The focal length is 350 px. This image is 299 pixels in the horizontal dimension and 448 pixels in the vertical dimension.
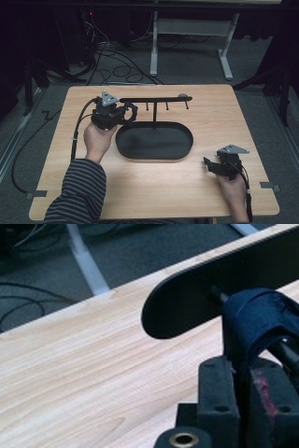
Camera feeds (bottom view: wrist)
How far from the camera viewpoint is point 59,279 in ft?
5.187

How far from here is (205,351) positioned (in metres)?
0.343

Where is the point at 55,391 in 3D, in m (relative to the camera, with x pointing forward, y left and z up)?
(0.340, 0.087, -0.053)

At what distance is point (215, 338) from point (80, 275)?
129.5 centimetres

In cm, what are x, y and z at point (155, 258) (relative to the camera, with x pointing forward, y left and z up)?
(159.3, -3.5, 34.2)

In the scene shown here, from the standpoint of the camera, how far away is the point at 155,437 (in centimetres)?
28.7

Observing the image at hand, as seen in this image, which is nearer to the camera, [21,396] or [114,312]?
[21,396]

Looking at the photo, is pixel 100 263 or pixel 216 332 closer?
pixel 216 332

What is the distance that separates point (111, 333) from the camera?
1.254ft

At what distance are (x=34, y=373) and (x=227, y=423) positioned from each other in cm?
31.6

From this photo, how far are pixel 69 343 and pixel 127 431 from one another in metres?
0.129

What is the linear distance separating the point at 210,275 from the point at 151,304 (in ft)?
0.067

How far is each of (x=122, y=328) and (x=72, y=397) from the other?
0.094 meters

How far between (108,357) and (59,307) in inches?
44.82

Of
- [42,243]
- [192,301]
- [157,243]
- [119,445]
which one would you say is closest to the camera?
[192,301]

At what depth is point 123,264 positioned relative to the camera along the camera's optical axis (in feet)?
5.204

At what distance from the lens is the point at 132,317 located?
39.5 centimetres

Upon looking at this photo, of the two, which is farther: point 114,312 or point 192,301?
point 114,312

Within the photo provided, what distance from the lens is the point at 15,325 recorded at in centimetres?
141.8

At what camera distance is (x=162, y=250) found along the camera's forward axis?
1625 millimetres

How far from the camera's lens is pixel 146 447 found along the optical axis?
0.927ft

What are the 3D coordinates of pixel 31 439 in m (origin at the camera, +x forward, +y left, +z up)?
(0.308, 0.100, -0.089)

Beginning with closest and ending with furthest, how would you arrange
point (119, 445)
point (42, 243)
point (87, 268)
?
point (119, 445) < point (87, 268) < point (42, 243)
